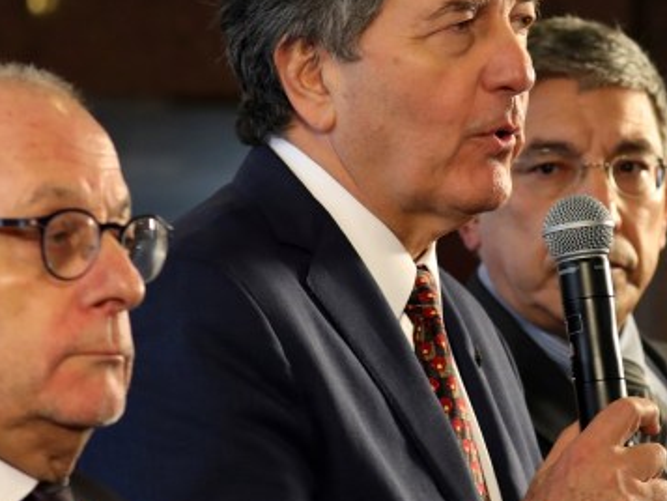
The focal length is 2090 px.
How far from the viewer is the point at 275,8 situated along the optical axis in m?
2.57

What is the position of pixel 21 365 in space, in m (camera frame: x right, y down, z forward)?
(-0.28, 0.10, 1.85)

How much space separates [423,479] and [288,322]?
0.24 m

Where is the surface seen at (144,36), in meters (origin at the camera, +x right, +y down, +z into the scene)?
(-0.52, -0.59, 5.76)

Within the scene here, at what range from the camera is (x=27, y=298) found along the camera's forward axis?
73.2 inches

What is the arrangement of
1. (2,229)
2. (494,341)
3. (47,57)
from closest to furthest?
1. (2,229)
2. (494,341)
3. (47,57)

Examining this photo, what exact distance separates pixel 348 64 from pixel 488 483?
531 millimetres

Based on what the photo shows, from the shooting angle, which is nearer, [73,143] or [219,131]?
[73,143]

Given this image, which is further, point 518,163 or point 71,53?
point 71,53

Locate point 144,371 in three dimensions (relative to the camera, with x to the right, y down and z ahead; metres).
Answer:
(-0.21, 0.13, 2.30)

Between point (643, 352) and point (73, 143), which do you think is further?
point (643, 352)

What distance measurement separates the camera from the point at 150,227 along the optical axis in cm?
195

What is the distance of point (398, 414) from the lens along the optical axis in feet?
7.83

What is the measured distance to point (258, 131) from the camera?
263cm

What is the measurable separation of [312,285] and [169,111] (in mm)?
3433

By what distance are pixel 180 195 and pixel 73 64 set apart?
46 centimetres

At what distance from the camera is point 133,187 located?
5624mm

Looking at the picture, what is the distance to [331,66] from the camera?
252 centimetres

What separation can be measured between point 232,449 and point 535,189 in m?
0.89

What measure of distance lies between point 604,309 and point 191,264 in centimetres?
47

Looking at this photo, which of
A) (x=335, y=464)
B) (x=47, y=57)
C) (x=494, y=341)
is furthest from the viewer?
(x=47, y=57)

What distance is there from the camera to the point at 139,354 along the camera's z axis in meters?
2.30

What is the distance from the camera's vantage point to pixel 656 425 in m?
2.25
